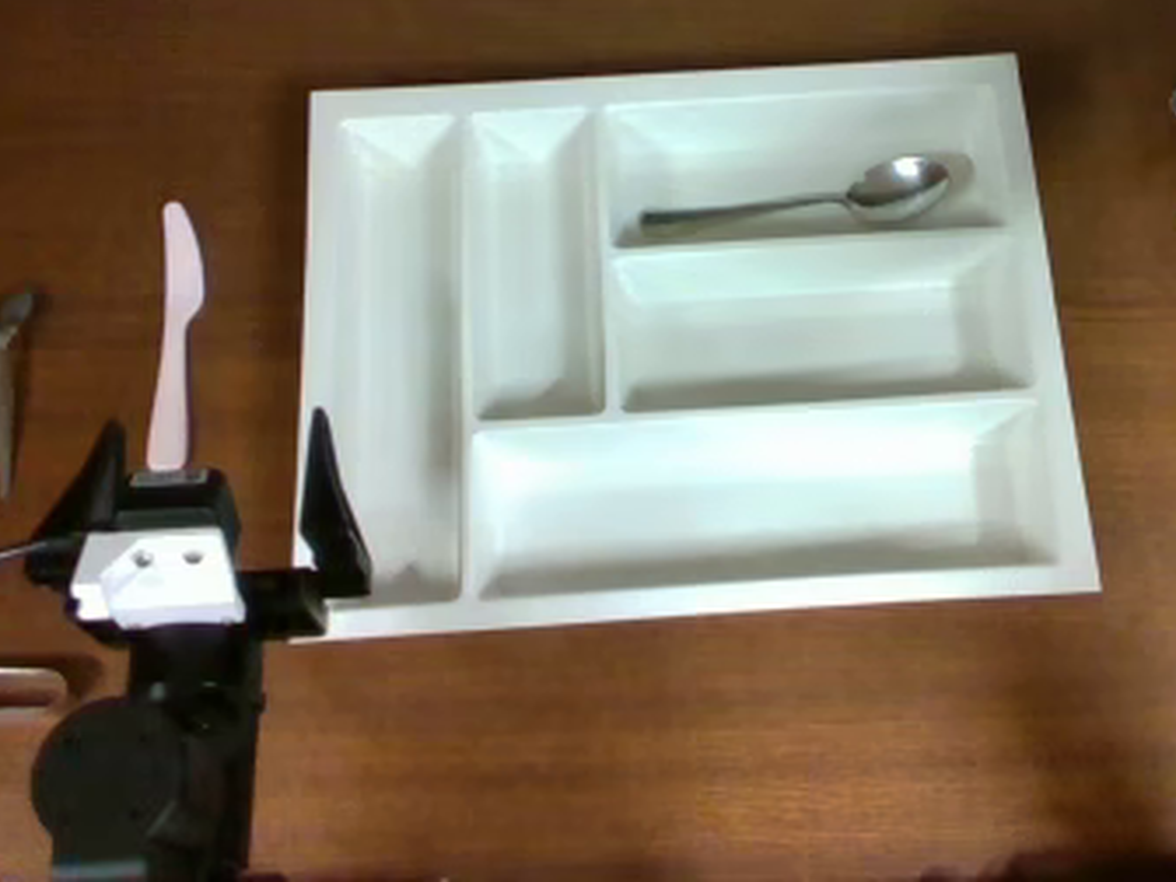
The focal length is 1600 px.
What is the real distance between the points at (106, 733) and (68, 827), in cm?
3.5
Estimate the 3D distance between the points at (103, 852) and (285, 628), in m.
0.16
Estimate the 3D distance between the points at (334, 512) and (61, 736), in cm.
15.1
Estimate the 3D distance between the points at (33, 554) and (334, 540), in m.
0.13
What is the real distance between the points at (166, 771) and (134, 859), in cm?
3.1
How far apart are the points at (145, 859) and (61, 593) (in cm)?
18.6
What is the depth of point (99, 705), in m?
0.60
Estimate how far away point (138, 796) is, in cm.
58.9
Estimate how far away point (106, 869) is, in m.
0.58
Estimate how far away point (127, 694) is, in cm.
60.7
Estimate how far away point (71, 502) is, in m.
0.72
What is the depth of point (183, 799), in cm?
59.9
